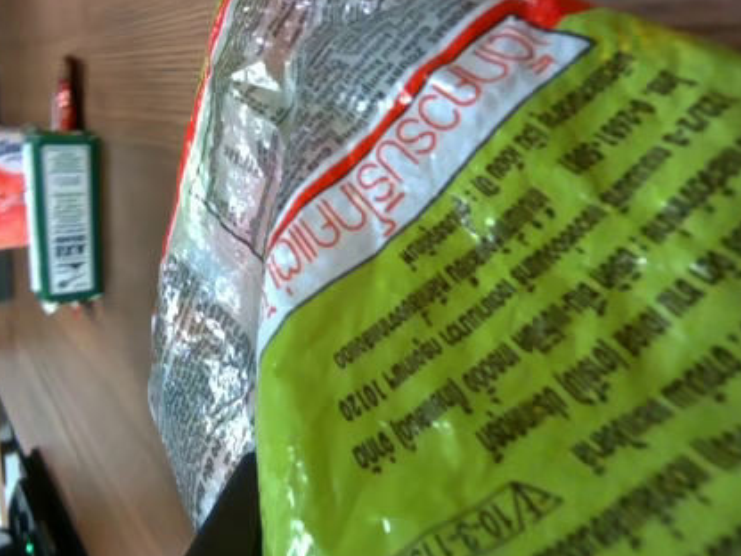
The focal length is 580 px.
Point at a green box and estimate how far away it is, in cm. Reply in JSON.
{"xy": [61, 154], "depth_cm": 29.7}
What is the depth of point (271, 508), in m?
0.064
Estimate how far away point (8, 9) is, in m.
0.440
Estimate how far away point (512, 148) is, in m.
0.071
